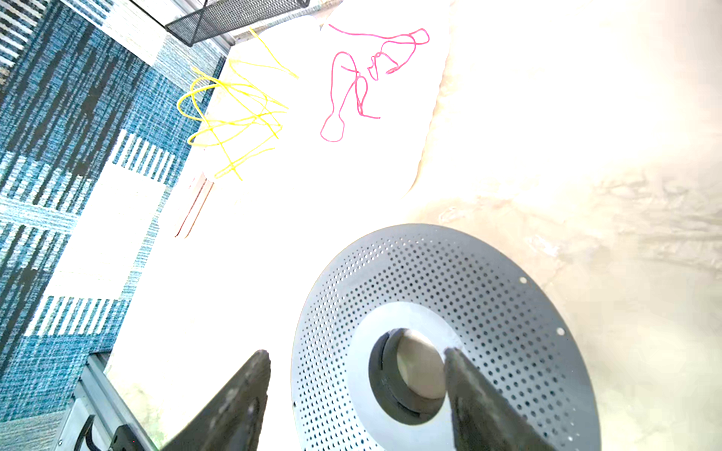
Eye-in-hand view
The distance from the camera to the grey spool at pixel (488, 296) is 0.160 m.
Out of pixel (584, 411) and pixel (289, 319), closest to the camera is pixel (584, 411).
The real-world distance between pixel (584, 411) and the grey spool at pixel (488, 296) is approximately 0.065 m.
